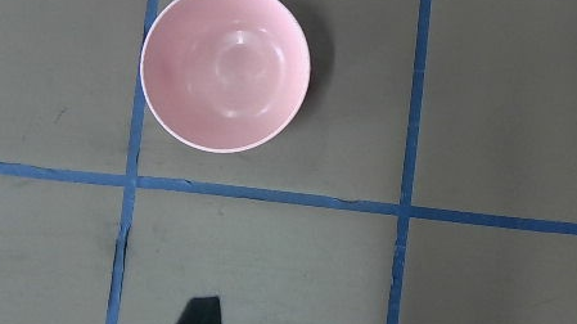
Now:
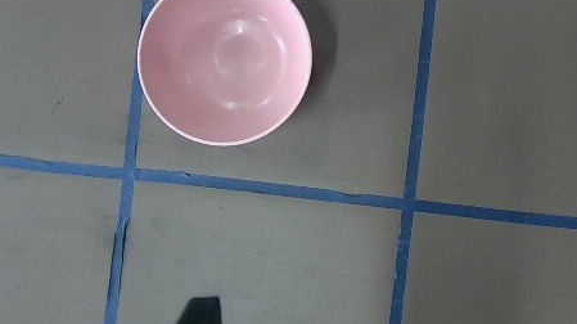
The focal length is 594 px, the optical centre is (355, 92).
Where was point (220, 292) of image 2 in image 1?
[220, 295]
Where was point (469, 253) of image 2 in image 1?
[464, 258]
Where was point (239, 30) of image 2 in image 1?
[239, 40]
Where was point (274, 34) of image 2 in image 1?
[273, 44]
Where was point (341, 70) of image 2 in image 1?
[338, 79]
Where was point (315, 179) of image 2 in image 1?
[313, 186]
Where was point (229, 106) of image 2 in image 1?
[229, 114]
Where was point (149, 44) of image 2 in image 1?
[152, 54]
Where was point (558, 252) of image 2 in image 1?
[550, 257]
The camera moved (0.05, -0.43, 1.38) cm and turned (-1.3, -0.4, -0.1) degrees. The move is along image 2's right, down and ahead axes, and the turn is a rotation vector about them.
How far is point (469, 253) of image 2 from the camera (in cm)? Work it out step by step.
Same point in image 1: (464, 258)
Lens distortion: small
Without the rotation = (464, 258) rotated by (1.3, 0.4, 0.1) degrees = (467, 244)
Disparity in y = 244 - 253 = -9 px, too small to triangulate
Estimated depth ≈ 49.8 cm
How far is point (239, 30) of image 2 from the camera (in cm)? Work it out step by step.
Same point in image 1: (239, 40)
Lens distortion: small
Without the rotation = (239, 40) rotated by (1.3, 0.4, 0.1) degrees = (243, 26)
Disparity in x = 243 - 239 = 4 px, too small to triangulate
Estimated depth ≈ 50.1 cm
